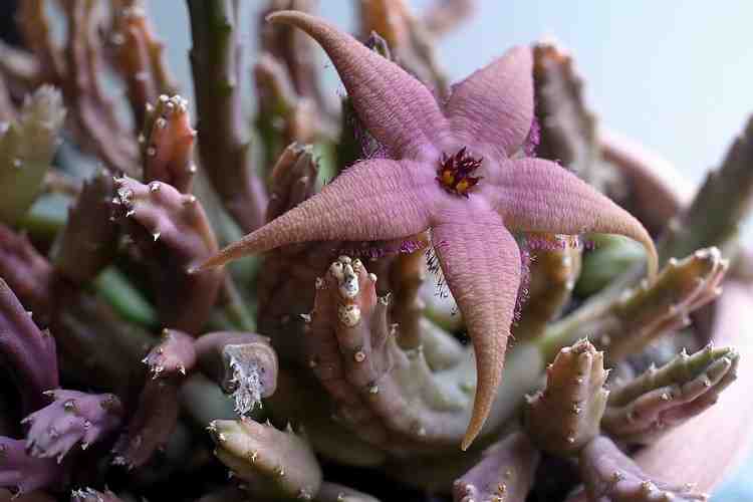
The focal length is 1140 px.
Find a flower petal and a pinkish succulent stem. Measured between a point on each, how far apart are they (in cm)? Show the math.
Flower petal: at (347, 211), depth ≈ 18.6 cm
Pinkish succulent stem: at (643, 308), depth ≈ 25.4 cm
Offset across the image ≈ 6.7 cm
Depth offset = 25.4 - 18.6 = 6.8 cm
Total distance = √(offset across the image² + depth offset²) = √(6.7² + 6.8²) = 9.5 cm
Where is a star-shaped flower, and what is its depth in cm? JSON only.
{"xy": [447, 188], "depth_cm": 20.0}
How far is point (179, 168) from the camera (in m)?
0.23
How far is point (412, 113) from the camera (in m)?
0.21
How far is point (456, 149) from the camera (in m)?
0.21
